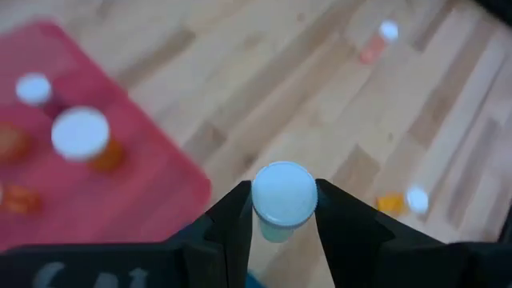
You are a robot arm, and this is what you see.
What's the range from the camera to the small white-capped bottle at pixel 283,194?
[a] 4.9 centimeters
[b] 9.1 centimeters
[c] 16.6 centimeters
b
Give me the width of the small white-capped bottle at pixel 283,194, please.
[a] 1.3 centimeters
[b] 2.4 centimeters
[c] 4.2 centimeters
b
